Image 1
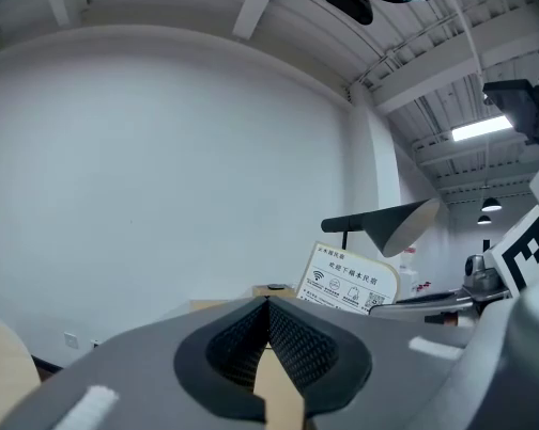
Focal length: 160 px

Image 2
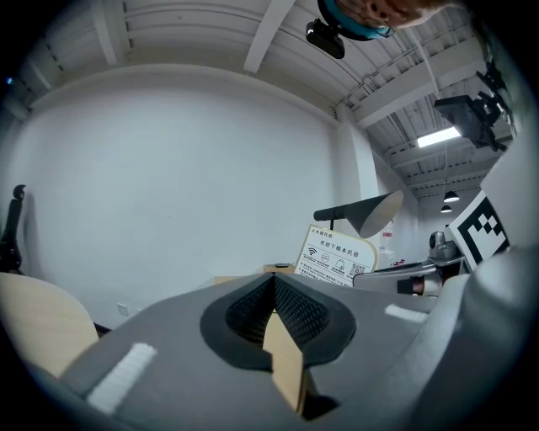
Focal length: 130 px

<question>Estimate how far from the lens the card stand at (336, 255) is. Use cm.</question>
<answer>Approx. 17.0 cm</answer>
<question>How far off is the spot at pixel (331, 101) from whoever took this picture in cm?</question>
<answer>Approx. 145.3 cm</answer>
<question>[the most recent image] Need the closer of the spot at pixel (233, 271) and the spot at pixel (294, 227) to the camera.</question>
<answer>The spot at pixel (233, 271)</answer>
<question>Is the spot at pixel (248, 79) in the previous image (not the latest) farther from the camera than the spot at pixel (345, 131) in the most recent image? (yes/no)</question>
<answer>No</answer>
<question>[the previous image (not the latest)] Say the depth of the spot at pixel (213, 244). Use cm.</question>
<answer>Approx. 86.4 cm</answer>
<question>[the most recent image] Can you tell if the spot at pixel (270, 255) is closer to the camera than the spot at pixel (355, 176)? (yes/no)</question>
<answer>Yes</answer>
